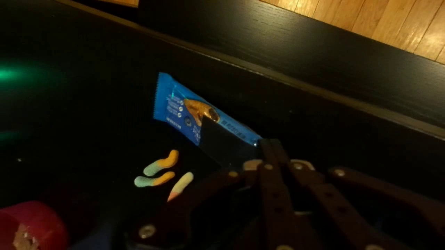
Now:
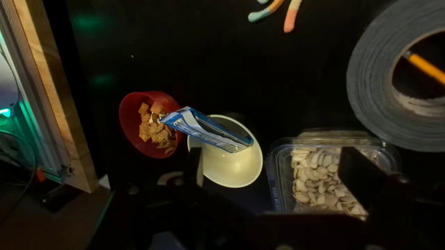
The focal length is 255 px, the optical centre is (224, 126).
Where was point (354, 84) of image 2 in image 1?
out of view
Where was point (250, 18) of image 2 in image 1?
[136, 183]
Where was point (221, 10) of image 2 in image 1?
[110, 160]
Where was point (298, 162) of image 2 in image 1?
out of view
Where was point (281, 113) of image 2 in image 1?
out of view
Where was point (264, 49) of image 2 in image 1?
[148, 210]
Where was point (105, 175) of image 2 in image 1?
out of view
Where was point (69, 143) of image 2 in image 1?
out of view
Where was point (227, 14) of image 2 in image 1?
[115, 166]
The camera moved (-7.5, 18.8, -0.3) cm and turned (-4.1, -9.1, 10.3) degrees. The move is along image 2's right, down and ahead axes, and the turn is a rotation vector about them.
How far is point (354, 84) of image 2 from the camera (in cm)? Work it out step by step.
Same point in image 1: out of view, so can't triangulate
Estimated depth ≈ 25.5 cm
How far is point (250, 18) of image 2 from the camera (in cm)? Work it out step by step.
Same point in image 1: (136, 183)
Lens distortion: small
With the camera's turn undone = (136, 183) rotated by (4.1, 9.1, -10.3) degrees = (189, 173)
Disparity in y = 173 - 18 = 155 px
Pixels from centre = 173 - 126 = 47 px
Depth = (focal length · move down - pixels from centre · move ahead) / disparity = (255 · 18.8 - 47 · (-0.3)) / 155 = (4794 - (-14.1)) / 155 = 4808.1 / 155 = 31.0 cm
